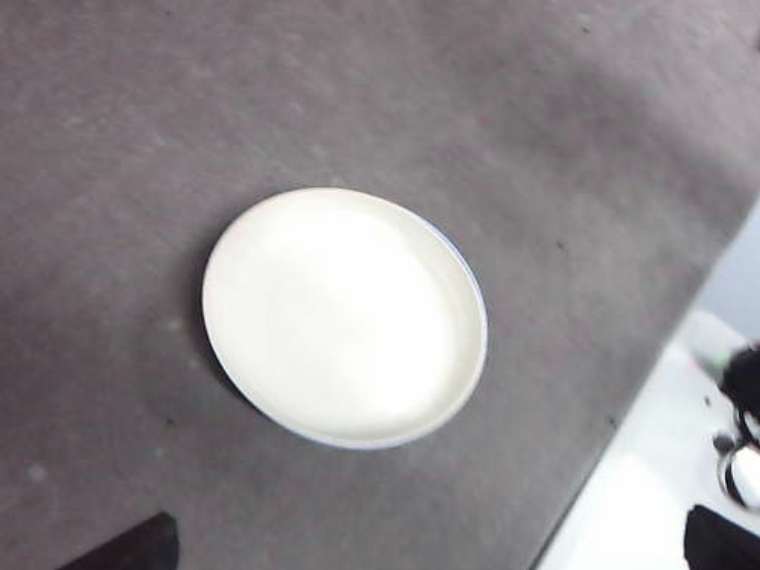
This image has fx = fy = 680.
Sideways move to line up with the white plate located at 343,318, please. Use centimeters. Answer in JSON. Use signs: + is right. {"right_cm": -6.8}
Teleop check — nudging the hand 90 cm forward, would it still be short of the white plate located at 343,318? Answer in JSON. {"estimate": false}
